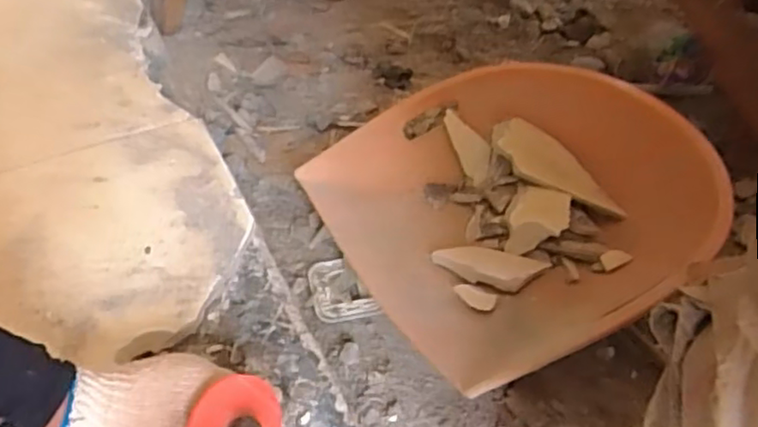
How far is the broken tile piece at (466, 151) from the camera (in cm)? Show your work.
Edge pixels: (448, 108), (480, 184)
Actual size: about 10.9 cm
Size in the image = sqrt((480 - 448)^2 + (184 - 108)^2) = 82 px
Focal length: about 640 px
Distance from the camera = focal length * actual size / size in the image = 640 * 10.9 / 82 = 85.1 cm
